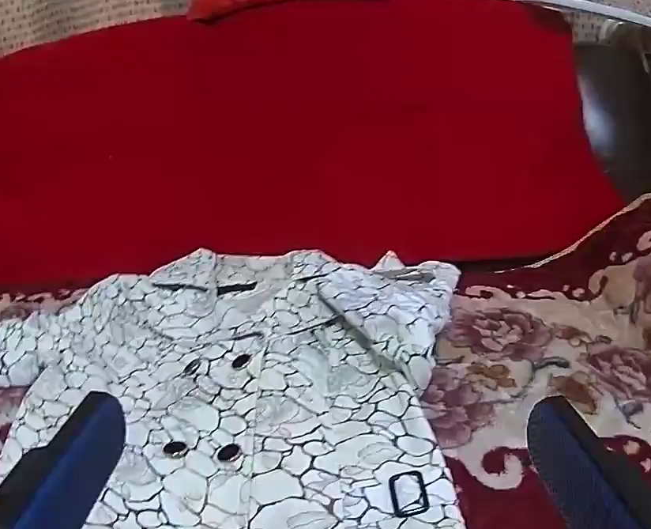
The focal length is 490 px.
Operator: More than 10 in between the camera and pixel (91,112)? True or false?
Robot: True.
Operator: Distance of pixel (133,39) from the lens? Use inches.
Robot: It's 33.4 in away.
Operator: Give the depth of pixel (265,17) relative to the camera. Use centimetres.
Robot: Around 82.4 cm.
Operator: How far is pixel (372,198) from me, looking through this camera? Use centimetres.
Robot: 77.4 cm, roughly.
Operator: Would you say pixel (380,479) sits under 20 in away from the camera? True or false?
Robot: True.
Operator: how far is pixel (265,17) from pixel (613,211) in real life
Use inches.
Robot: Approximately 28.7 in.
